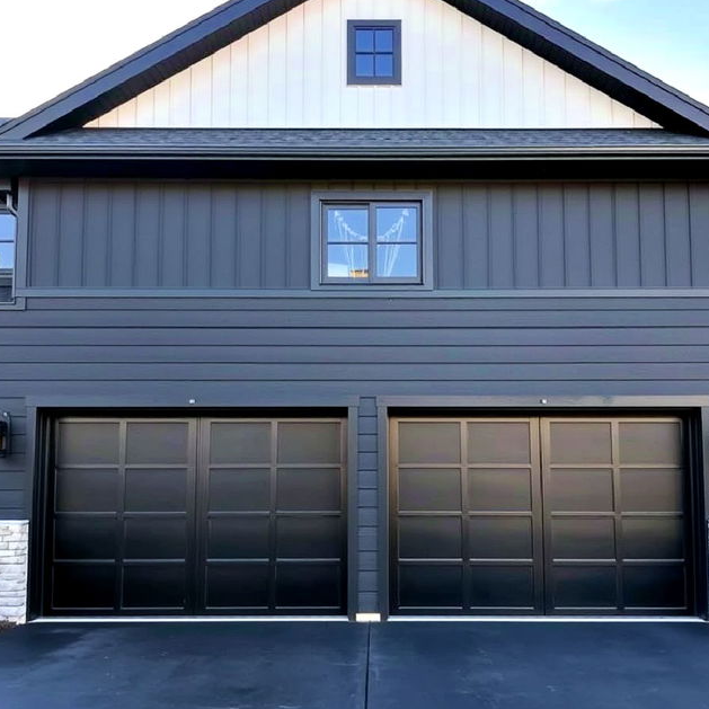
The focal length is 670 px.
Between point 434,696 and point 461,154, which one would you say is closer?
point 434,696

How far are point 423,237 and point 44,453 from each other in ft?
13.2

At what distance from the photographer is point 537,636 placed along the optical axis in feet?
18.1

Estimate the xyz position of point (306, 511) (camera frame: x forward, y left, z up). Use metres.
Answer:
(6.22, 0.45, -1.45)

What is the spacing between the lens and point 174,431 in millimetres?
6324

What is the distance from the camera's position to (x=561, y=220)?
625cm

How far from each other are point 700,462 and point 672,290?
1.60m

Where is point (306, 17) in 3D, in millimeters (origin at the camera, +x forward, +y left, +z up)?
(6898, 498, 3473)

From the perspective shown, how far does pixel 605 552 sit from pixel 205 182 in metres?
5.08

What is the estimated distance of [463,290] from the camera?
6.20 m

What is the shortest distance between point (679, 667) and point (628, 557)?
1.42 m

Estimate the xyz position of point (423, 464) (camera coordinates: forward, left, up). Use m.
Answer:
(6.24, -0.64, -1.03)

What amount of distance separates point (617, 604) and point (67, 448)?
17.4ft

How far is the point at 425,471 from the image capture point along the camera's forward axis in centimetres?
624

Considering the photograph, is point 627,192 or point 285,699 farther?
point 627,192

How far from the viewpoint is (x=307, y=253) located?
6.28 metres

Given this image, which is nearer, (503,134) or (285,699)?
(285,699)

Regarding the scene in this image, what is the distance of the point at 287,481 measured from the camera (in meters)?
6.26

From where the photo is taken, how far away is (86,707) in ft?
13.7

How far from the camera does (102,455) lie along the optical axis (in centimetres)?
634

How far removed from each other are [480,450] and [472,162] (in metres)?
2.65
